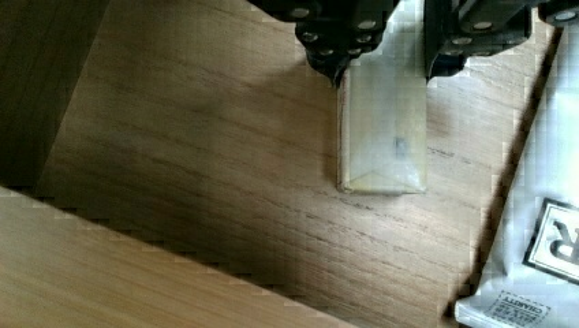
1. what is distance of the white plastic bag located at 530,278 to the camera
161 mm
